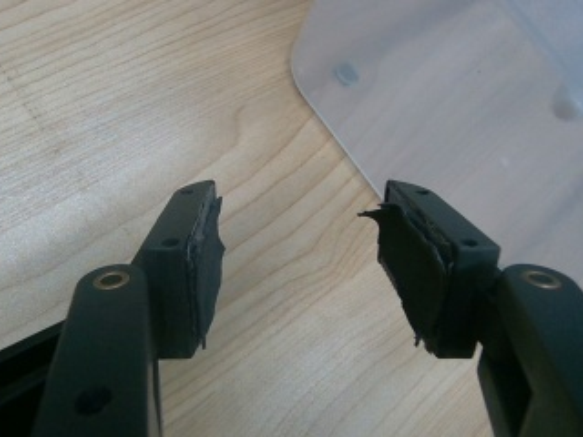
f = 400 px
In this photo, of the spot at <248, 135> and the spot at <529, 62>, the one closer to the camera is the spot at <248, 135>.
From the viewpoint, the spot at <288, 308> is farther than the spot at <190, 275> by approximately 7.3cm.
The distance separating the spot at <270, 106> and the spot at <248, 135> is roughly 1.8cm.
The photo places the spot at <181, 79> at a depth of 16.5cm.
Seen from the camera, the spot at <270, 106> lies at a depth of 17.4cm.
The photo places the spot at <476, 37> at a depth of 22.7cm.
